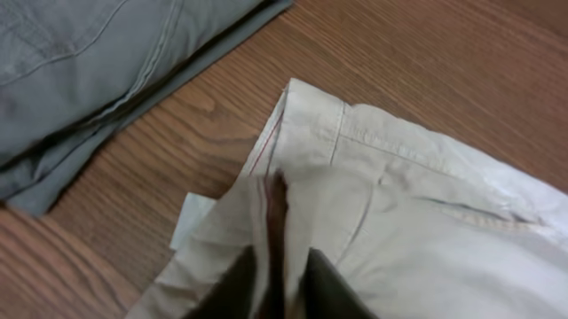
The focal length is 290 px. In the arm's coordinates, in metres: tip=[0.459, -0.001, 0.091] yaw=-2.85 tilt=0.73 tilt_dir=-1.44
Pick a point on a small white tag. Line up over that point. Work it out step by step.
Small white tag: at (192, 221)
Going straight down, the gripper lands at: (261, 250)
Gap right in the picture ≈ -0.046 m
Gap up in the picture ≈ 0.018 m
Picture right, in the arm's axes = (cos(yaw), sin(yaw)) = (cos(-2.85), sin(-2.85)) = (-0.958, -0.287)
Picture up, in the arm's axes = (-sin(yaw), cos(yaw)) = (0.287, -0.958)
Move = gap right × picture right + gap up × picture up = -0.046 × (-0.958, -0.287) + 0.018 × (0.287, -0.958) = (0.049, -0.004) m
New position = tip + move = (0.459, -0.001) + (0.049, -0.004) = (0.508, -0.005) m
Length of the move = √(0.049² + (-0.004)²) = 0.049 m
Already lined up (within 0.02 m)? 0.049 ≥ 0.02, so no
